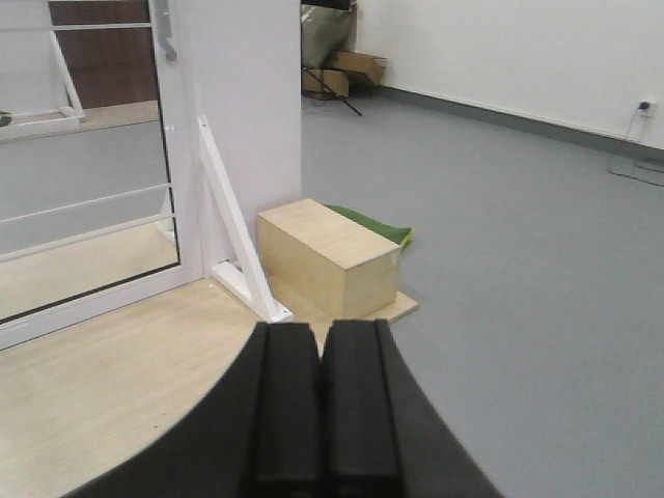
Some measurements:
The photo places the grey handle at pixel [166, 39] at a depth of 1.42 meters.
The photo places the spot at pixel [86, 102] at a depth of 1.39 meters.
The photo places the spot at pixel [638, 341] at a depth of 1.56 meters.
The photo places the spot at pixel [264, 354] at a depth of 0.11 meters.
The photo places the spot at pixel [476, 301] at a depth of 1.73 meters.
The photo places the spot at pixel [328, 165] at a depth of 2.95 meters.
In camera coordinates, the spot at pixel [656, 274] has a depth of 1.92 meters.
